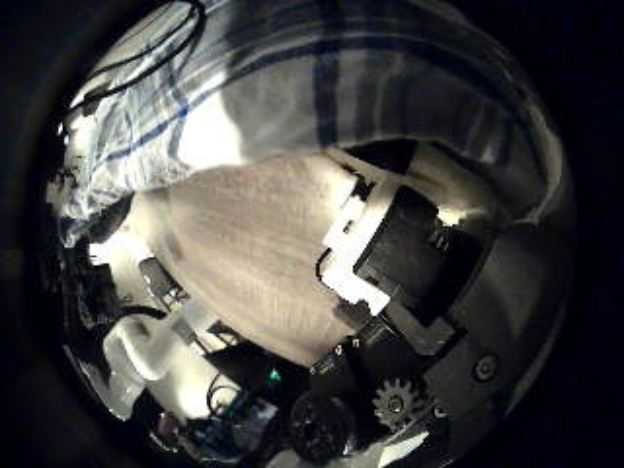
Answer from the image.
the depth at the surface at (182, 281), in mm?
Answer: 222 mm
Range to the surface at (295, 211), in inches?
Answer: 2.9 in
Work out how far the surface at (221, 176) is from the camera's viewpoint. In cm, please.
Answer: 8.7 cm
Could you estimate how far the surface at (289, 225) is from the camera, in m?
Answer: 0.079 m
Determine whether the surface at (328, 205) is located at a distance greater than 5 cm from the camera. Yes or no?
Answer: yes
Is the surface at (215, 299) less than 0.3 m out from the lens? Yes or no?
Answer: yes
